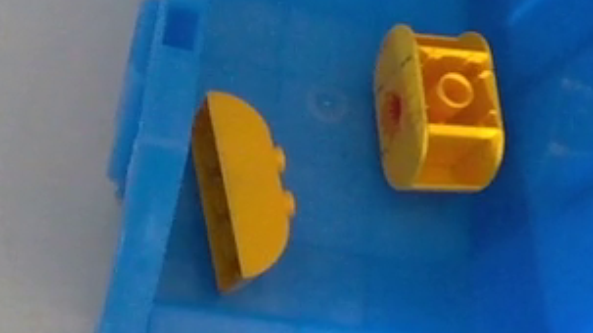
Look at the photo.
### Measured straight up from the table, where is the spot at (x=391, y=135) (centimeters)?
Its height is 2.4 cm.

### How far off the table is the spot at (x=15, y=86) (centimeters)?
It's 0.0 cm up.

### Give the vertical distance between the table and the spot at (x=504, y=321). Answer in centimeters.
It's 3.0 cm up.

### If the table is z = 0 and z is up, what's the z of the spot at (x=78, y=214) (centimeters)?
It's 0.0 cm up.

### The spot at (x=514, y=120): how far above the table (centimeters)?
Its height is 3.8 cm.

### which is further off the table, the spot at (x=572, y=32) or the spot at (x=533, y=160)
The spot at (x=572, y=32) is higher.

